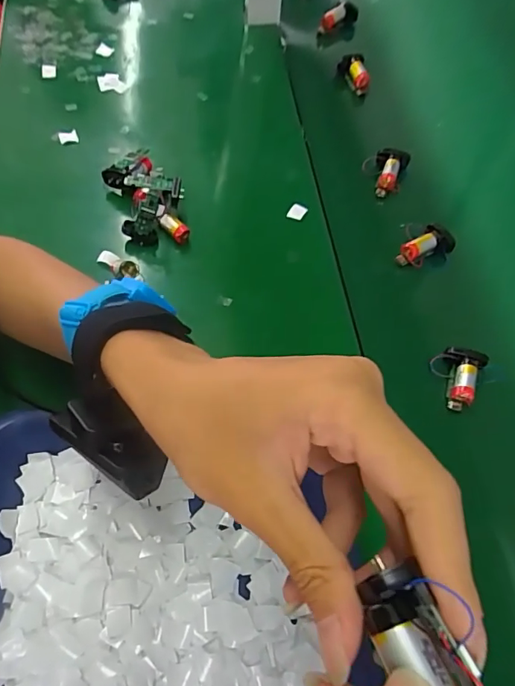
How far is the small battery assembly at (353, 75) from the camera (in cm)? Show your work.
Edges: (357, 53), (357, 96)
Physical span ≈ 5.1 cm
Span in pixels = 96 − 53 = 43 px
Focal length ≈ 470 px
Distance = focal length × physical span / span in pixels = 470 × 5.1 / 43 = 55.7 cm
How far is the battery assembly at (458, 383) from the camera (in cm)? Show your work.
Edges: (459, 347), (459, 412)
Physical span ≈ 5.3 cm
Span in pixels = 412 − 347 = 65 px
Distance = focal length × physical span / span in pixels = 470 × 5.3 / 65 = 38.3 cm
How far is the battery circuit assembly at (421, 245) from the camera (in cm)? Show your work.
Edges: (400, 266), (448, 231)
Physical span ≈ 5.6 cm
Span in pixels = √((448 − 400)² + (266 − 231)²) = 59 px
Distance = focal length × physical span / span in pixels = 470 × 5.6 / 59 = 44.6 cm
